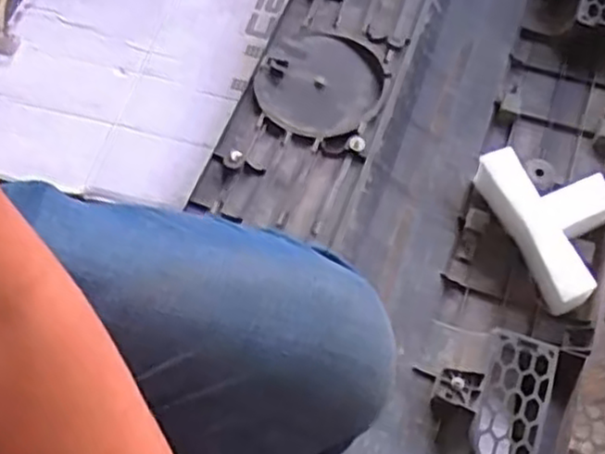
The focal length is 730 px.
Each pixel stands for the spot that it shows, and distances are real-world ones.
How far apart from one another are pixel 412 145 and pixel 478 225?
0.113 m

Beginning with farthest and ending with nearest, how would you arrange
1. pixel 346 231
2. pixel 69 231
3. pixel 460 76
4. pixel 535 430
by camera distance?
pixel 460 76, pixel 346 231, pixel 535 430, pixel 69 231

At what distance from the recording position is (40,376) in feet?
1.144

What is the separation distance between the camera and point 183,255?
452mm

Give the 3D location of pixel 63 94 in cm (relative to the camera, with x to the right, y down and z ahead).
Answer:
(-27.8, -15.3, 88.9)

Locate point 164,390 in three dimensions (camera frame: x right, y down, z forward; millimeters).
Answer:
(-77, 92, 415)

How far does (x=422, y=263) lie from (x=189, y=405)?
39.3cm

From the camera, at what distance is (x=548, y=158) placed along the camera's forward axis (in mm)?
827

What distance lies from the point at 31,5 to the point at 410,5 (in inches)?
18.71

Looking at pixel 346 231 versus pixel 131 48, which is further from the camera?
pixel 131 48

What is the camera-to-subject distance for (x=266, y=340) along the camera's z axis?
1.389ft

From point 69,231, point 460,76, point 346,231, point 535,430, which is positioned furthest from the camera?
point 460,76

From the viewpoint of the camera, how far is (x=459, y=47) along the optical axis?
2.867ft

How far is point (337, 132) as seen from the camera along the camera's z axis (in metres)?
0.767

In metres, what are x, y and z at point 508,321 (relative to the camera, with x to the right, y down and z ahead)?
(0.212, 0.098, 0.736)

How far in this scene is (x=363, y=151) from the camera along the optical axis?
75.0cm

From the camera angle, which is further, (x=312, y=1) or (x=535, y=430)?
(x=312, y=1)

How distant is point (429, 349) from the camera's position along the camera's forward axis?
707 mm

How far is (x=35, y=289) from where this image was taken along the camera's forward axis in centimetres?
35.0

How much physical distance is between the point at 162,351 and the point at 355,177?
37.0cm

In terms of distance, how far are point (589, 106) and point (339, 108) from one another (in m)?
0.308

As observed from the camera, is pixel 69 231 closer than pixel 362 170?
Yes

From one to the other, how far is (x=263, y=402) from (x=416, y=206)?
0.405 m
